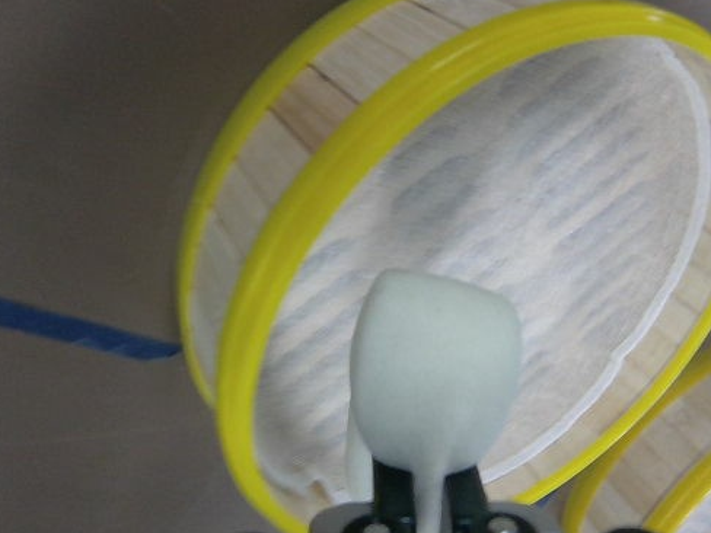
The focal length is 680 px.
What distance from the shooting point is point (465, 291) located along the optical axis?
15.4 centimetres

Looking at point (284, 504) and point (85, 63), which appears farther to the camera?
point (284, 504)

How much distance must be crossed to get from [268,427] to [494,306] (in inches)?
4.74

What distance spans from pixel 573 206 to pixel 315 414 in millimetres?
131

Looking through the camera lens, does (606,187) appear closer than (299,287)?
No

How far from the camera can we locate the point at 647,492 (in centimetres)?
42.0

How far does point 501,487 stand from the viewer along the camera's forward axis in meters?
0.306

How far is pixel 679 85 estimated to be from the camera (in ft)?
0.793

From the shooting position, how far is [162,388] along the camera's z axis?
10.27 inches

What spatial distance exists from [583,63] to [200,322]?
0.156 m

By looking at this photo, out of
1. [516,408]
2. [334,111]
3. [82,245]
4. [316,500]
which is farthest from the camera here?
[516,408]

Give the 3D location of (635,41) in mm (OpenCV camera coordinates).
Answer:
(95, -76, 223)

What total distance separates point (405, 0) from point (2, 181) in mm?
129

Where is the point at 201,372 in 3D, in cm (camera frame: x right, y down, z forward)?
(-5.2, 3.6, 23.3)

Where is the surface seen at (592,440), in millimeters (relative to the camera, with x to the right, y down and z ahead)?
(108, 79, 310)

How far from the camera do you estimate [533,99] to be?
231mm

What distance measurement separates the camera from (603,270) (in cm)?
30.2

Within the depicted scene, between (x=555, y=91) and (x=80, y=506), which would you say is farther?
(x=80, y=506)

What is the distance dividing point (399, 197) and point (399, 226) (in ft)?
0.038

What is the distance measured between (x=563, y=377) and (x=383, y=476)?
20.6 cm

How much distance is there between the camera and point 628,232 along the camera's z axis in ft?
0.967

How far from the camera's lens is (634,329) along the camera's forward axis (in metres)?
0.313

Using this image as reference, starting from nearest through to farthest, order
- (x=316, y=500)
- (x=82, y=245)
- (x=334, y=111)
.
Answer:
(x=334, y=111)
(x=82, y=245)
(x=316, y=500)
